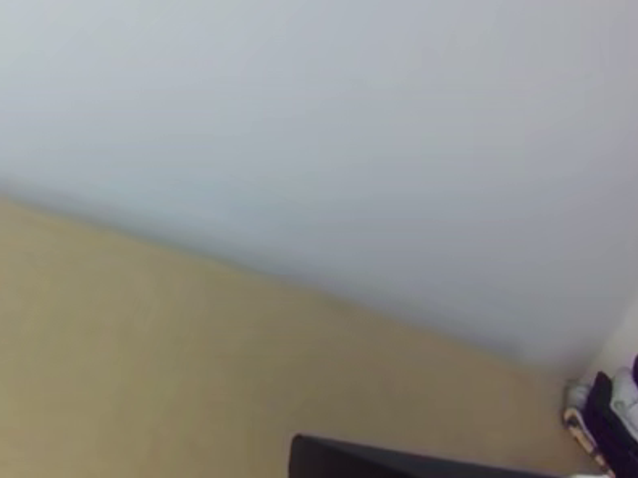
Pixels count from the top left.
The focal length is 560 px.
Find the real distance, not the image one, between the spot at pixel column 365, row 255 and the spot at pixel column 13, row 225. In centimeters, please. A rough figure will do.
51

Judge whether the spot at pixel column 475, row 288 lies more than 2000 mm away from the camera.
No.

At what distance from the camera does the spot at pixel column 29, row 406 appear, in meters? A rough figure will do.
0.27

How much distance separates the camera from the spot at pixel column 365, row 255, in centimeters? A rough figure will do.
81

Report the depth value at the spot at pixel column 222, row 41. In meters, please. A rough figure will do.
0.61

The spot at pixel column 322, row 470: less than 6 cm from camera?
No.

